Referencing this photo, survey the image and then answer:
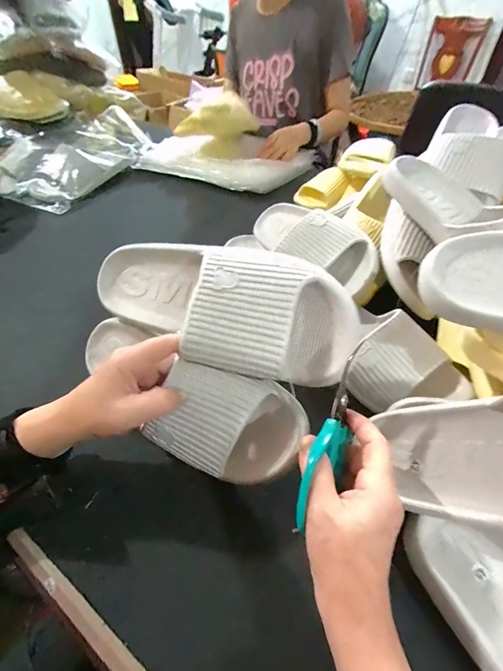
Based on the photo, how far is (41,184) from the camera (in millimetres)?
790

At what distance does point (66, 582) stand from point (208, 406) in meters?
0.194

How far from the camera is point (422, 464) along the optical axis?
29.4 centimetres

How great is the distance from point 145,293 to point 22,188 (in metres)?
0.692

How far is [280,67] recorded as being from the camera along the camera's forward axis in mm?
973

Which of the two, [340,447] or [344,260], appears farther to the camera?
[344,260]

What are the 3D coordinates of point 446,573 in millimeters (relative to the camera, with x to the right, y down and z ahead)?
(162, 198, 271)

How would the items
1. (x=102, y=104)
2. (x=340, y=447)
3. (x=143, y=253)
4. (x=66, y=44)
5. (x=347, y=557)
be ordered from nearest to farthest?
(x=347, y=557)
(x=340, y=447)
(x=143, y=253)
(x=66, y=44)
(x=102, y=104)

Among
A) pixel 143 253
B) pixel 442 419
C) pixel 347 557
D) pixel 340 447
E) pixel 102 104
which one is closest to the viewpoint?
pixel 347 557

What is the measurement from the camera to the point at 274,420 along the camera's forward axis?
317 mm

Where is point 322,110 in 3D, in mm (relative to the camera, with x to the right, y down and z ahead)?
(229, -723, 1046)

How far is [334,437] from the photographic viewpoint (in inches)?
9.89

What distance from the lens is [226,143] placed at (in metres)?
1.034

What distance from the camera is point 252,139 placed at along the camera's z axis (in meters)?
0.934

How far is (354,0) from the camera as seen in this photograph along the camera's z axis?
6.112 feet

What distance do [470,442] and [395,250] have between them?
245 millimetres

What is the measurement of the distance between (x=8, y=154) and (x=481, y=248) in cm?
99.2

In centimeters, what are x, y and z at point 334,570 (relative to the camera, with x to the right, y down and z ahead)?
(5.3, 14.9, 20.7)

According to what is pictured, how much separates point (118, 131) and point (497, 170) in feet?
3.489

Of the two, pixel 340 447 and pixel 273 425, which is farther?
pixel 273 425

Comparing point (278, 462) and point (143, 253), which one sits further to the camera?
point (143, 253)

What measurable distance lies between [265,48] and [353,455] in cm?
116.2

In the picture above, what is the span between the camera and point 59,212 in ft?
2.594
